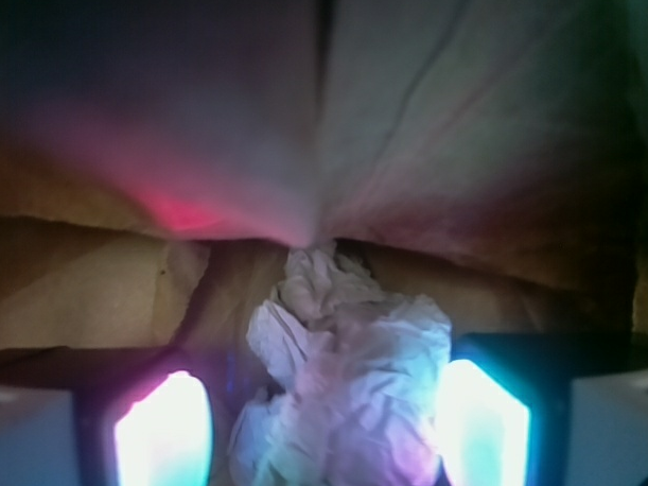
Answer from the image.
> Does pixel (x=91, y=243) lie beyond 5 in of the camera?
No
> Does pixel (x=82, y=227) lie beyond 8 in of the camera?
No
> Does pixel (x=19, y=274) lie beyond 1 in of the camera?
Yes
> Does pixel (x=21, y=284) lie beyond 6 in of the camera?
No
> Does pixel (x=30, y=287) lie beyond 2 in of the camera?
Yes
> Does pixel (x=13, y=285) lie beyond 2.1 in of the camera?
Yes
